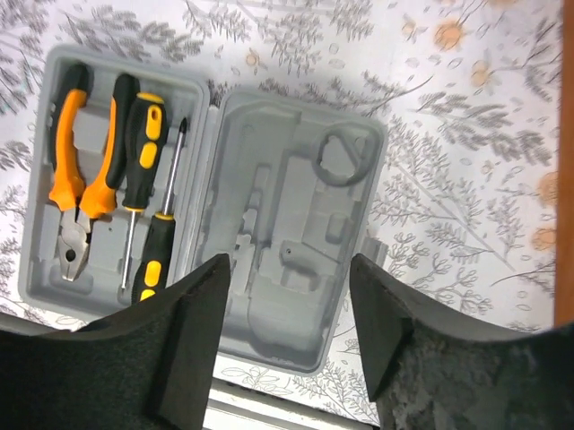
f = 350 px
estimated depth of the surface at column 122, row 339 ... 6.2 cm.
depth to the surface at column 375, row 216 ... 27.7 cm.
distance from camera to the surface at column 283, row 334 ... 29.3 cm.
the surface at column 445, row 47 depth beyond the surface at column 206, row 381 ... 14.4 cm.
the surface at column 413, row 365 depth from viewpoint ... 7.4 cm.
